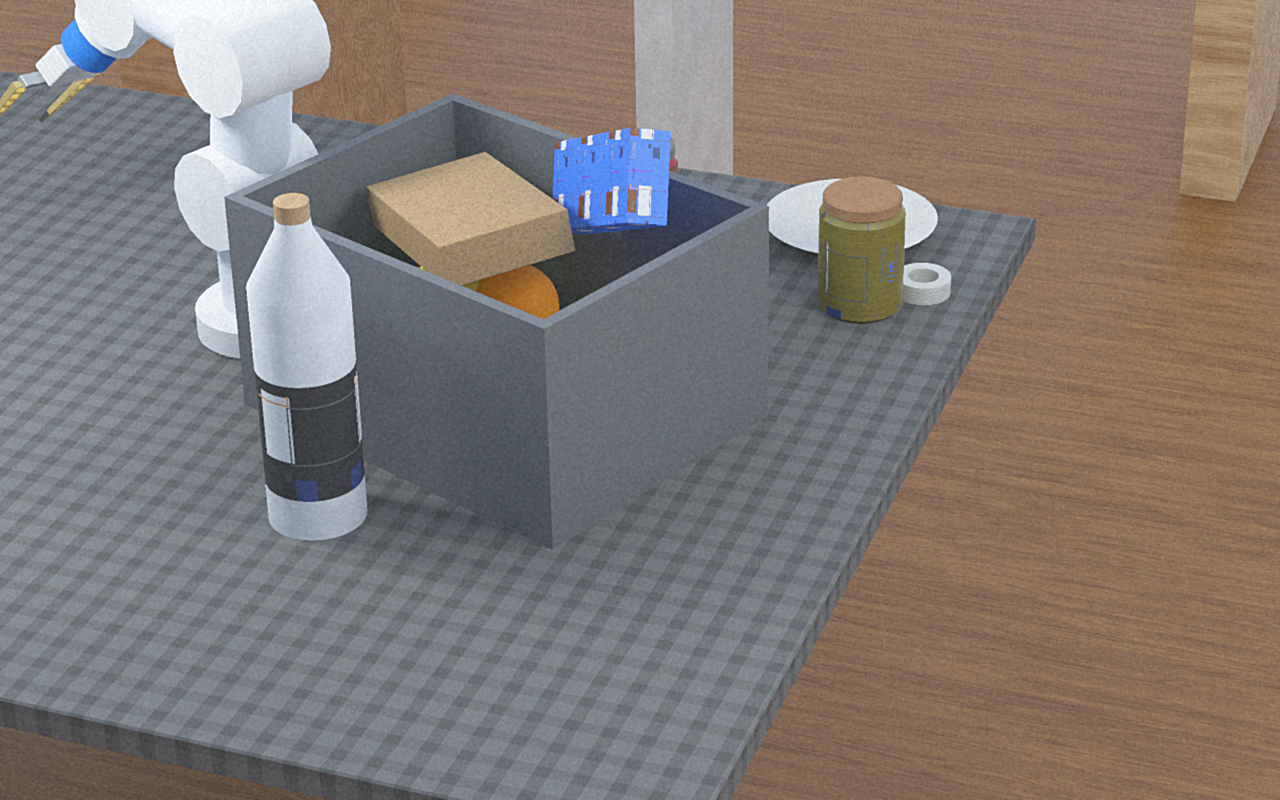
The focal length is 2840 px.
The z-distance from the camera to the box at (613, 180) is 2.53 m.
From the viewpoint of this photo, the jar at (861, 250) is 2.79 m away.
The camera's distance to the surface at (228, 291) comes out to 2.79 m.
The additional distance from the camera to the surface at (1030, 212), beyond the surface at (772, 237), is 1.46 m.
